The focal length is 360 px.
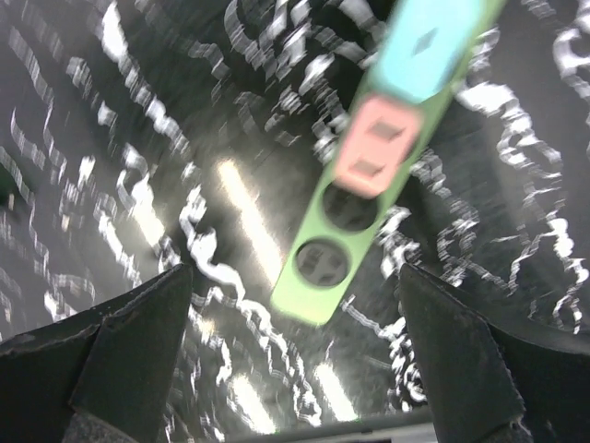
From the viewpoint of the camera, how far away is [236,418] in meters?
0.352

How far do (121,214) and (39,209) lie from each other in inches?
2.95

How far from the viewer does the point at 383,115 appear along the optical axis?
0.155 meters

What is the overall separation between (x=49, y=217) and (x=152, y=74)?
15.5 cm

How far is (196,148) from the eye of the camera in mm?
255

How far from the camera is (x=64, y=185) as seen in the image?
0.930ft

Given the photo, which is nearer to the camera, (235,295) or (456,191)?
(456,191)

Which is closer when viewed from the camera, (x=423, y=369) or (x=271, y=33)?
(x=423, y=369)

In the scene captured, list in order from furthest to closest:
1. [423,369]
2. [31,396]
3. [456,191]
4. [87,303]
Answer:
[87,303] → [456,191] → [423,369] → [31,396]

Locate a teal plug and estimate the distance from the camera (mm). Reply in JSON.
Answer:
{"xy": [429, 41], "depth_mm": 141}

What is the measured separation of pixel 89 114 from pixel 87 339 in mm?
234

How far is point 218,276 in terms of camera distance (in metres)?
0.292

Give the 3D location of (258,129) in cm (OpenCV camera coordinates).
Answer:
(-2.7, -6.4, 24.3)

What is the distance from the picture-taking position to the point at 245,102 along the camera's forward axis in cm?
23.8

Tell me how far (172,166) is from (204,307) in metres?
0.122

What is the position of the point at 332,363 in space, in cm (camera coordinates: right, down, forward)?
(2.9, 11.7, 30.7)

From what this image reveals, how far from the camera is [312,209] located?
0.227 metres

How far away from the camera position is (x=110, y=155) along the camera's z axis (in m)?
0.267
